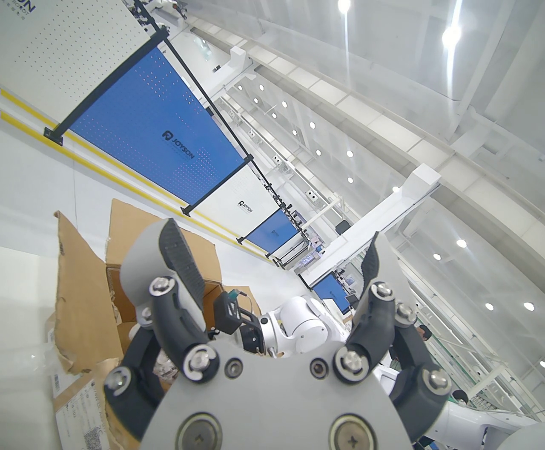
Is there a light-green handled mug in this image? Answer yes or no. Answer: no
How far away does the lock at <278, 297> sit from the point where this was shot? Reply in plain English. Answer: I can't tell, because I don't see any lock.
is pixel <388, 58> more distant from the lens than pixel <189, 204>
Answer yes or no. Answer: yes
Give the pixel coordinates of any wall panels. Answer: <178, 145>
